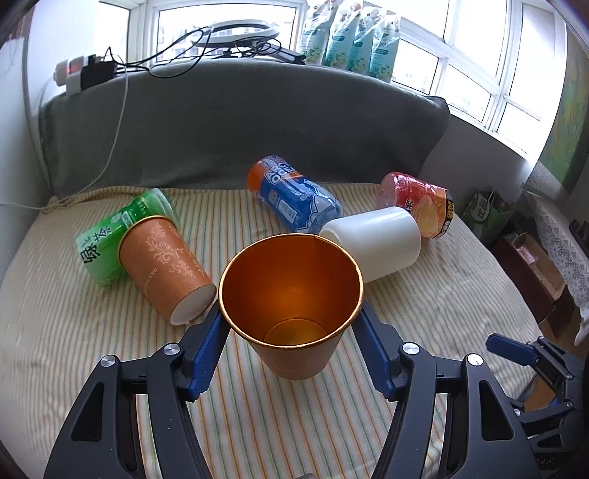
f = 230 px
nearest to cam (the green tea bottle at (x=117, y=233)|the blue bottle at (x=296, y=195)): The green tea bottle.
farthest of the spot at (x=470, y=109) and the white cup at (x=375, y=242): The spot at (x=470, y=109).
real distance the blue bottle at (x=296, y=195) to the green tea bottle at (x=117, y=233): 19.7 cm.
